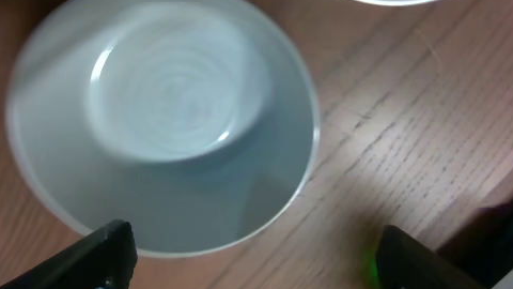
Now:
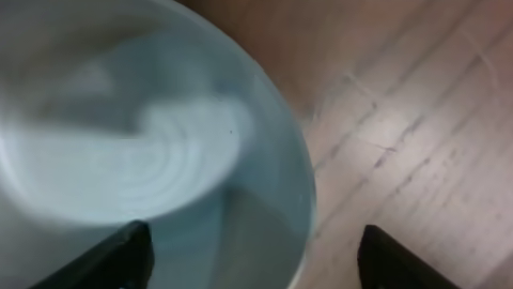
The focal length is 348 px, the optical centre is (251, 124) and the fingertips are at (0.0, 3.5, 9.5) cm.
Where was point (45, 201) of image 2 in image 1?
[115, 136]
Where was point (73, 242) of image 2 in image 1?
[134, 172]
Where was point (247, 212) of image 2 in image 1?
[262, 156]
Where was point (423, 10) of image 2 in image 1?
[392, 16]
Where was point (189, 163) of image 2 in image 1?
[224, 118]
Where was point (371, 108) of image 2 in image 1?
[353, 84]
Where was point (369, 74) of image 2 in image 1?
[353, 59]
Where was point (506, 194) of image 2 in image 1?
[449, 153]
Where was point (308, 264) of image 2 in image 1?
[303, 202]
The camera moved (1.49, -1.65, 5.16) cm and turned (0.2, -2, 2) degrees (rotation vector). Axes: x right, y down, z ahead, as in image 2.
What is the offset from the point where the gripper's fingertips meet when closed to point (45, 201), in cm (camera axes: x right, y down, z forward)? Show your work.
Match in image 1: (115, 136)
Lens distortion: small
With the camera's turn undone = (115, 136) rotated by (-0.2, 2, -2) degrees = (129, 142)
Disparity in x = 129 - 45 = 84 px
Pixels from centre = 129 - 251 = -122 px
Depth = (focal length × move right - pixels from centre × move ahead) / disparity = (348 × 1.49 - (-122) × 5.16) / 84 = (518.52 - (-629.52)) / 84 = 1148.04 / 84 = 13.7 cm
Right of the camera = (x - centre x) × depth / focal length = (45 - 251) × 13.7 / 348 = -8.1 cm
Down from the camera = (y - centre y) × depth / focal length = (201 - 124) × 13.7 / 348 = 3.0 cm
Offset = (right, down, depth) - fingertips = (-8.1, 3.0, 13.7) - (0.0, 3.5, 9.5) = (-8.1, -0.5, 4.2) cm
Between the fingers? no
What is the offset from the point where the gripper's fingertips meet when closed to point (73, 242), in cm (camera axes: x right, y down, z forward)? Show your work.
Match in image 1: (134, 172)
Lens distortion: small
With the camera's turn undone = (134, 172) rotated by (-0.2, 2, -2) degrees = (149, 177)
Disparity in x = 149 - 73 = 76 px
Pixels from centre = 149 - 251 = -102 px
Depth = (focal length × move right - pixels from centre × move ahead) / disparity = (348 × 1.49 - (-102) × 5.16) / 76 = (518.52 - (-526.32)) / 76 = 1044.84 / 76 = 13.7 cm
Right of the camera = (x - centre x) × depth / focal length = (73 - 251) × 13.7 / 348 = -7.0 cm
Down from the camera = (y - centre y) × depth / focal length = (242 - 124) × 13.7 / 348 = 4.6 cm
Offset = (right, down, depth) - fingertips = (-7.0, 4.6, 13.7) - (0.0, 3.5, 9.5) = (-7.0, 1.1, 4.2) cm
Between the fingers? no
